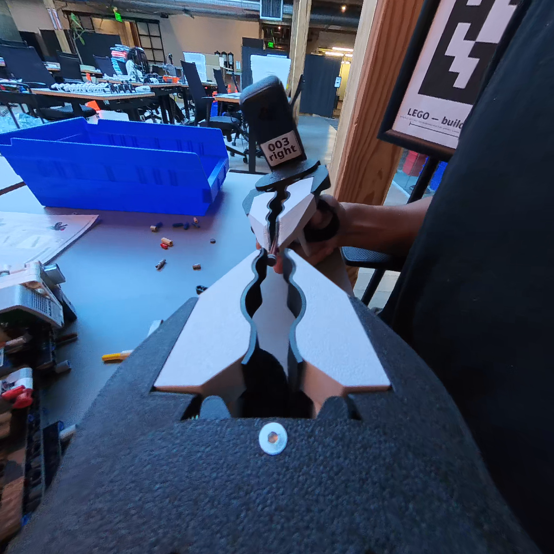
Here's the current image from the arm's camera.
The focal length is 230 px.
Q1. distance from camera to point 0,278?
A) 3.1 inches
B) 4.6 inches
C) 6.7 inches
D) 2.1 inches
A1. C)

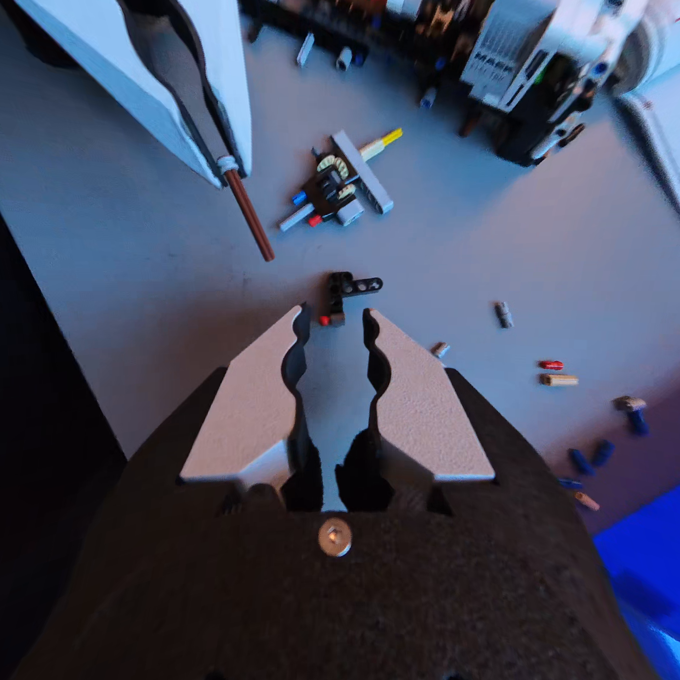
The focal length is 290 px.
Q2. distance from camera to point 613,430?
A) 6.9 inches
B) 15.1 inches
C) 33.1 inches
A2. A)

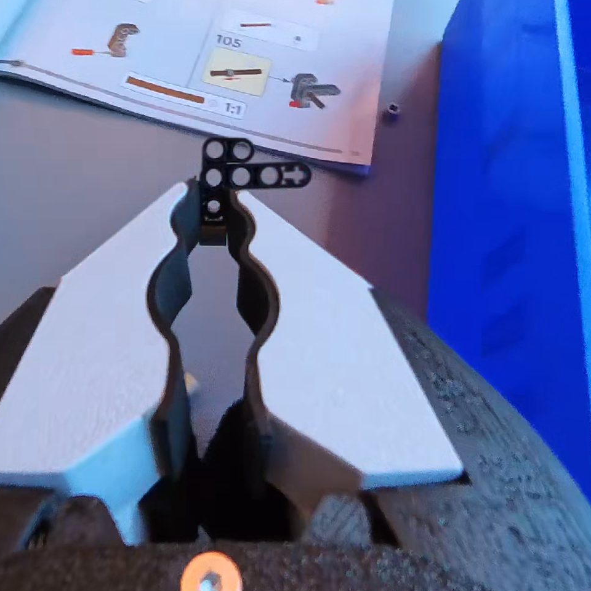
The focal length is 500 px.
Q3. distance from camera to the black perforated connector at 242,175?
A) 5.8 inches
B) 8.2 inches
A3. A)

